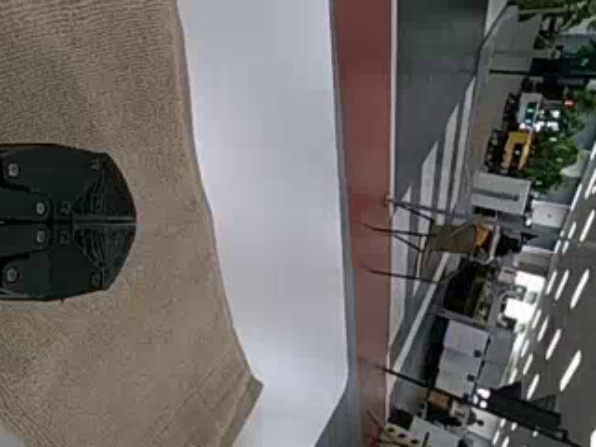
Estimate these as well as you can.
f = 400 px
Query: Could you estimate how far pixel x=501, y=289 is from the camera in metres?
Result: ~8.24 m
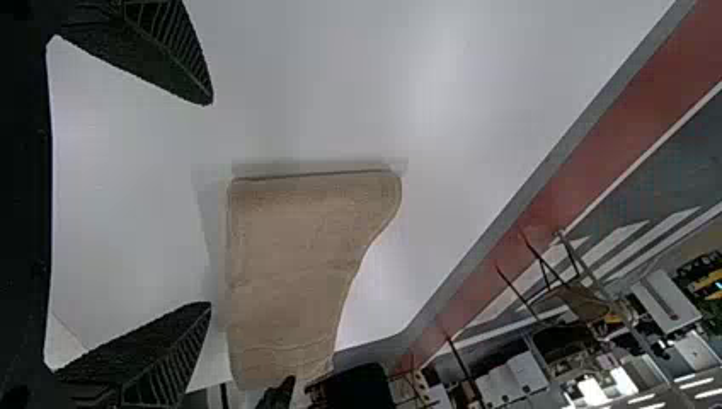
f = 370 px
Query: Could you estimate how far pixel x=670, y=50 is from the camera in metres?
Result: ~1.82 m
